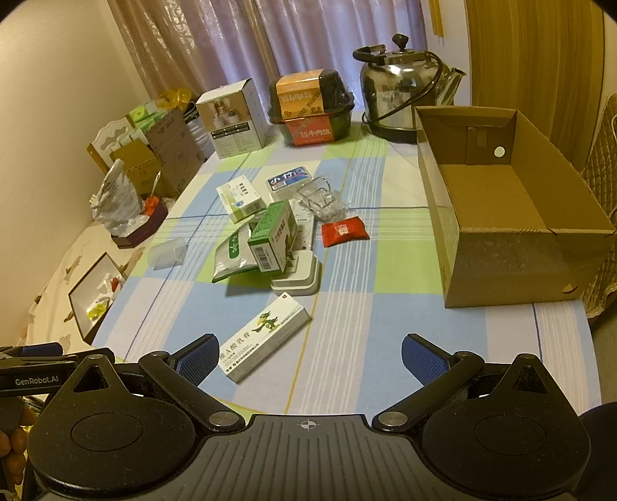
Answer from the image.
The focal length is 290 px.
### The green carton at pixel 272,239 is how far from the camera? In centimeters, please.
35.2

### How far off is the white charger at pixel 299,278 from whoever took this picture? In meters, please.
0.379

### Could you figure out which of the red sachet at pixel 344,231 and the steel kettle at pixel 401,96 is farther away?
steel kettle

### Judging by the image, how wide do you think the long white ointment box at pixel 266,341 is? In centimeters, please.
4.7

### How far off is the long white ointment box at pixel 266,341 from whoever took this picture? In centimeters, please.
33.0

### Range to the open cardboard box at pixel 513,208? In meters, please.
0.396

